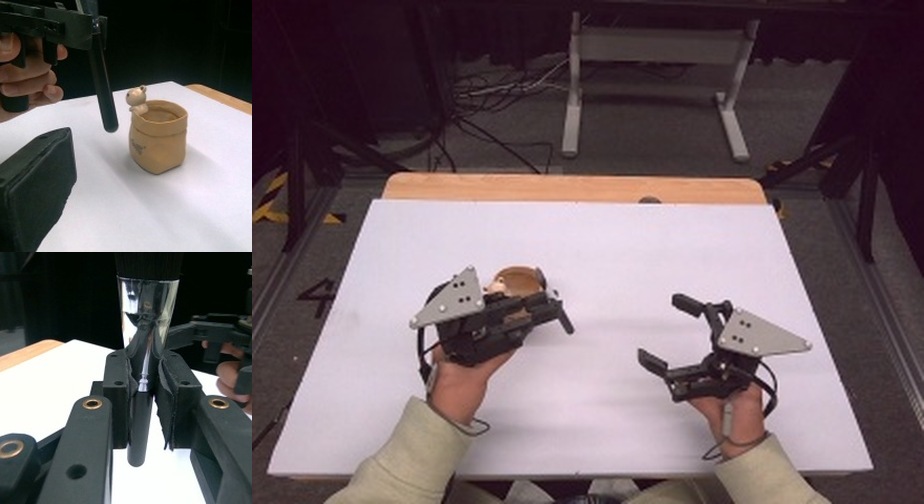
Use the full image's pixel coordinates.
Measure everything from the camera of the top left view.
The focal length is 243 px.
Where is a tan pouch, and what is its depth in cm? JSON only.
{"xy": [157, 136], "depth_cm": 29.6}
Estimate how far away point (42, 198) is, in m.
0.06
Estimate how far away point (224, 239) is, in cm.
23.4
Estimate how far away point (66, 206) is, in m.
0.27
